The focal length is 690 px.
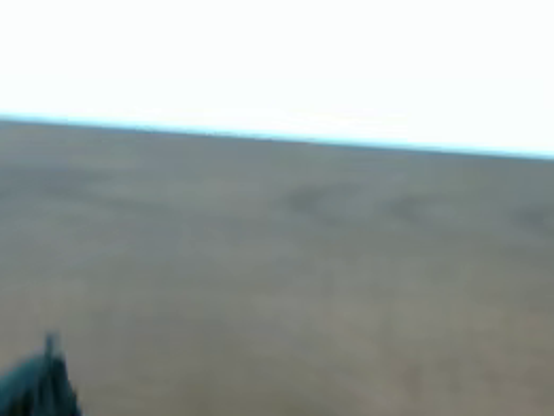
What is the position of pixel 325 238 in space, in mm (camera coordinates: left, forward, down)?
(-40, 548, 24)

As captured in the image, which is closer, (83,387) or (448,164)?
(83,387)

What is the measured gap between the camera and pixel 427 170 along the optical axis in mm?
626

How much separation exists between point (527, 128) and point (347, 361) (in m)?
0.315

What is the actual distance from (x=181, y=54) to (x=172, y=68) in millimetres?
17

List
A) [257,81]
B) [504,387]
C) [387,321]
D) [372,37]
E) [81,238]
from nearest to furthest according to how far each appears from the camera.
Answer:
1. [504,387]
2. [387,321]
3. [81,238]
4. [372,37]
5. [257,81]

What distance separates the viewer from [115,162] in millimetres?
633

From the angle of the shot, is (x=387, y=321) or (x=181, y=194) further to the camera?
(x=181, y=194)

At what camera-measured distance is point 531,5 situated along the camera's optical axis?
556mm

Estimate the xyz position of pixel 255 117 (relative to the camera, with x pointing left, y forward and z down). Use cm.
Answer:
(1.8, 66.0, -8.5)

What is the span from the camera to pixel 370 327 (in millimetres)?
473

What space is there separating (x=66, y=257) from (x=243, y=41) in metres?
0.231

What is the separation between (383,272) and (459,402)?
0.400 feet

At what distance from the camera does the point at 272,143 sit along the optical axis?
662mm

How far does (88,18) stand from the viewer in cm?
62.3

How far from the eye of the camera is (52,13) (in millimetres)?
626

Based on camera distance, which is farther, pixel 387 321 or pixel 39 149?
pixel 39 149

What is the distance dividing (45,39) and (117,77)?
6.7 centimetres

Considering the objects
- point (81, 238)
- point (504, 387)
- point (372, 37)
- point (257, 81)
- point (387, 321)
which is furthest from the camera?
point (257, 81)

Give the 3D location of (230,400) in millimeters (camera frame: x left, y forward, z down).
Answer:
(25, 430, 113)

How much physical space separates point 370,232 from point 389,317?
3.69 inches

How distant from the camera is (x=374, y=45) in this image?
599 millimetres

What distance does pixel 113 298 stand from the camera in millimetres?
502
